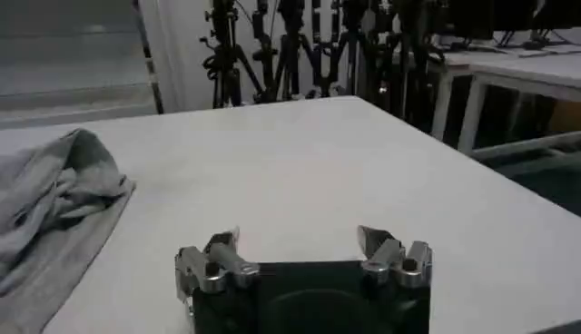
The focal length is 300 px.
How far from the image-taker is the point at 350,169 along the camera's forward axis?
0.386 meters

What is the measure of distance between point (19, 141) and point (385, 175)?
2.088ft

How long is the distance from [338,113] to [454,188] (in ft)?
1.034

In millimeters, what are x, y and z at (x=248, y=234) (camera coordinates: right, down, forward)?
(-42, 57, 277)

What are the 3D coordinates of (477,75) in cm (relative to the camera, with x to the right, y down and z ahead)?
(69.0, -36.5, 112.3)

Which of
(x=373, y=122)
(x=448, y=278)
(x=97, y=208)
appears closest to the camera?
(x=448, y=278)

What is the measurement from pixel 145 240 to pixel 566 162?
206.7cm

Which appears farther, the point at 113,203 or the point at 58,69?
the point at 58,69

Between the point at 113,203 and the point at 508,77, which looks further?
the point at 508,77

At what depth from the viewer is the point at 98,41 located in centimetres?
117.3

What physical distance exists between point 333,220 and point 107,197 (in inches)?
9.72

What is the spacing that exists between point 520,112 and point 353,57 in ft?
4.827

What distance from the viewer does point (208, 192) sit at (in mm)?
349

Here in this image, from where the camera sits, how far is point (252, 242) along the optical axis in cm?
26.7

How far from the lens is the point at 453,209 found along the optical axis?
11.77 inches

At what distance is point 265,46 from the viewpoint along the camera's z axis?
1117mm

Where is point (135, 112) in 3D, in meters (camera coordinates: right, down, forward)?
(-0.509, -0.192, 0.961)

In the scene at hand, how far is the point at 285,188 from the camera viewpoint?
1.148 ft

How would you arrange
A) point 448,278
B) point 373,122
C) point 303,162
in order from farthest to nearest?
point 373,122
point 303,162
point 448,278

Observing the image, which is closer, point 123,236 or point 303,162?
point 123,236

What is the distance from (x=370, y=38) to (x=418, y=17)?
353 millimetres

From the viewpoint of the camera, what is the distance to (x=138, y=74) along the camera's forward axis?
1.256 meters

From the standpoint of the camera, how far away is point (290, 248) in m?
0.258
